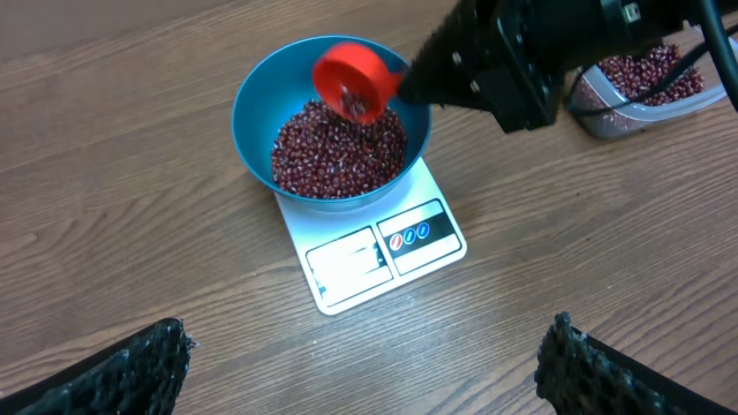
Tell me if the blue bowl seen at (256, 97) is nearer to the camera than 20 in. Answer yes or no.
yes
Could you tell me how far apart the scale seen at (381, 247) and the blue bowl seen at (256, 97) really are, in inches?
7.0 in
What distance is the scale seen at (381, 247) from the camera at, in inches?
14.0 in
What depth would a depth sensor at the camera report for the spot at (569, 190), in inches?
15.7 in
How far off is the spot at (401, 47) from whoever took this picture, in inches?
18.7 in
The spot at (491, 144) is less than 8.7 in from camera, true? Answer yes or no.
no
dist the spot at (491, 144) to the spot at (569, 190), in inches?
3.8 in
